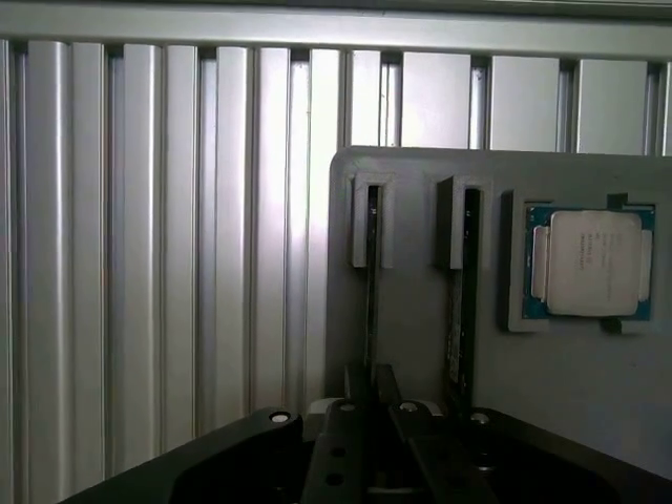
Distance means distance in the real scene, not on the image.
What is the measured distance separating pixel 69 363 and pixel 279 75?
0.517ft

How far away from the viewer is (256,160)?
18.0 centimetres

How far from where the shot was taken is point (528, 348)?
0.178 metres

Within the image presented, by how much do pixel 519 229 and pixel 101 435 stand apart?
200mm

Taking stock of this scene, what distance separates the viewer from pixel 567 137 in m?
0.184

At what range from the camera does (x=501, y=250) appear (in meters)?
0.174

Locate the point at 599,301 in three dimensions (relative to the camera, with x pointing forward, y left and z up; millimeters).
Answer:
(164, -106, -18)

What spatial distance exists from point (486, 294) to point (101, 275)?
0.168 meters

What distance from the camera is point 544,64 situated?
18.0 centimetres

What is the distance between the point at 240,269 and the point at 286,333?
3.5 centimetres

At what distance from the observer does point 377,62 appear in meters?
0.179

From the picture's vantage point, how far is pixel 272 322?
0.598 feet

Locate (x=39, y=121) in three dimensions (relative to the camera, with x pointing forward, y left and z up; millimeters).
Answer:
(178, 129, 59)

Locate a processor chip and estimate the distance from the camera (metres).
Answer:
(588, 264), 0.163 metres

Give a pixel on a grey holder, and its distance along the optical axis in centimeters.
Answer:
(420,348), 17.6 centimeters

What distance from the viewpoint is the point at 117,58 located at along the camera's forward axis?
181 millimetres
